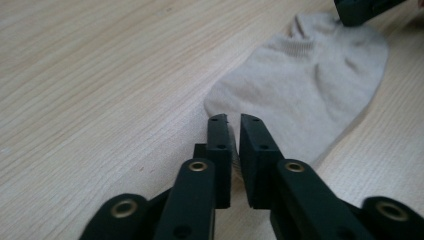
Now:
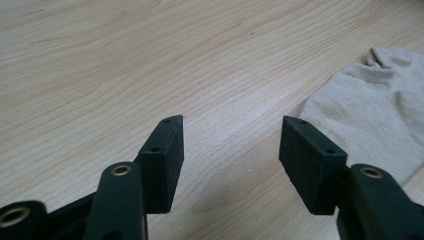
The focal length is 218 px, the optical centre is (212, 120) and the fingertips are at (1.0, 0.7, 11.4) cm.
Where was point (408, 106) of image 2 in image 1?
[325, 80]
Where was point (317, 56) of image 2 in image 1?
[240, 30]
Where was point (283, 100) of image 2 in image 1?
[198, 86]
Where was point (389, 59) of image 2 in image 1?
[311, 27]
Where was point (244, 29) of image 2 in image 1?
[160, 4]
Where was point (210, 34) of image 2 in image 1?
[121, 14]
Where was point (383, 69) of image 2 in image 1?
[302, 40]
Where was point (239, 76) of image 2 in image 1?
[151, 62]
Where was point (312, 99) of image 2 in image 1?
[222, 82]
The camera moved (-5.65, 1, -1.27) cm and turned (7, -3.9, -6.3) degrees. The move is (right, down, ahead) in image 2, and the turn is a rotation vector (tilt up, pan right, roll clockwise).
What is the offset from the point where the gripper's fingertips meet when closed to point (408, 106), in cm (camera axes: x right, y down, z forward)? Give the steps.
In image 1: (325, 80)
Lens distortion: small
Without the rotation = (325, 80) rotated by (-7, 3.9, 6.3) degrees = (345, 120)
Parallax in x = 345 − 408 = -63 px
Pixels from centre = 345 − 212 = 133 px
Depth = (focal length × move right − pixels from centre × move ahead) / parallax = (218 × (-5.65) − 133 × (-1.27)) / (-63) = (-1231.7 − (-168.91)) / (-63) = -1062.79 / (-63) = 16.9 cm
Right of the camera ≈ 15.4 cm
Down from the camera ≈ -1.1 cm
From the fingertips = (right, down, depth) − fingertips = (15.4, -1.1, 16.9) − (1.0, 0.7, 11.4) = (14.4, -1.8, 5.5) cm
Between the fingers? no
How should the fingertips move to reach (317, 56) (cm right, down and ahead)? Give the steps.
In image 1: (240, 30)
Lens distortion: small
Without the rotation = (240, 30) rotated by (-7, 3.9, 6.3) degrees = (262, 63)
Parallax in x = 262 − 317 = -55 px
Pixels from centre = 262 − 212 = 50 px
Depth = (focal length × move right − pixels from centre × move ahead) / parallax = (218 × (-5.65) − 50 × (-1.27)) / (-55) = (-1231.7 − (-63.5)) / (-55) = -1168.2 / (-55) = 21.2 cm
Right of the camera = (x − centre x) × depth / focal length = (317 − 212) × 21.2 / 218 = 10.2 cm
Down from the camera = (y − centre y) × depth / focal length = (56 − 120) × 21.2 / 218 = -6.2 cm
From the fingertips = (right, down, depth) − fingertips = (10.2, -6.2, 21.2) − (1.0, 0.7, 11.4) = (9.2, -6.9, 9.8) cm
Between the fingers? no
